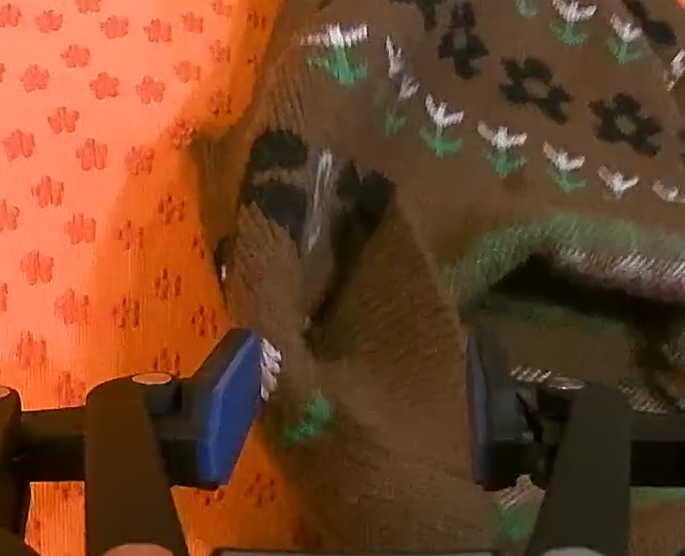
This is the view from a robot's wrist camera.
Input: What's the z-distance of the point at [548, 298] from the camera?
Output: Maybe 31.0 cm.
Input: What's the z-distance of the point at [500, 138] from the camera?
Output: Maybe 33.2 cm.
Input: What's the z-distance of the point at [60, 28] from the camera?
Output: Maybe 27.1 cm.
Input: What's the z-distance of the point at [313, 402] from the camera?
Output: Maybe 19.9 cm.
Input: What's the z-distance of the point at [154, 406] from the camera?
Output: Maybe 10.4 cm.
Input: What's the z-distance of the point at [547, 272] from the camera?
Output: Maybe 29.9 cm.
